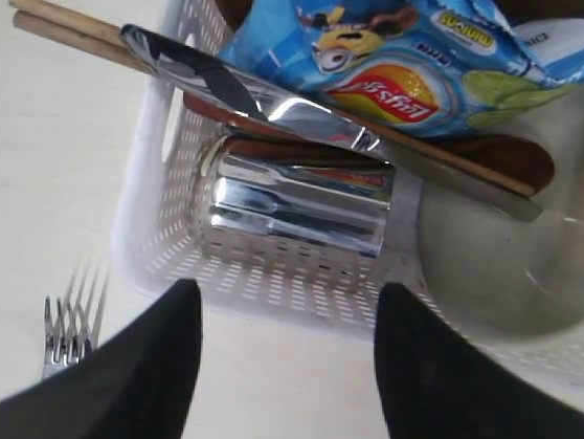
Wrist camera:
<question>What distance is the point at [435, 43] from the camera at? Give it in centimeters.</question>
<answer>Approximately 16.3 centimeters.</answer>
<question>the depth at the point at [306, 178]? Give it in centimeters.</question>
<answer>Around 22.1 centimeters.</answer>
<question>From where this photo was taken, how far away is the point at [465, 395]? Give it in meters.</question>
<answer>I'd estimate 0.075 meters.</answer>
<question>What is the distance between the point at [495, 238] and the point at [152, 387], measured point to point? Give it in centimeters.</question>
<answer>Looks like 23.2 centimeters.</answer>
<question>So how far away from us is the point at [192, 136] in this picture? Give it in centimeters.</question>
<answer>Roughly 23.2 centimeters from the viewpoint.</answer>
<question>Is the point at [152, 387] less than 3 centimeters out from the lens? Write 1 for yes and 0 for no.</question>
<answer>0</answer>
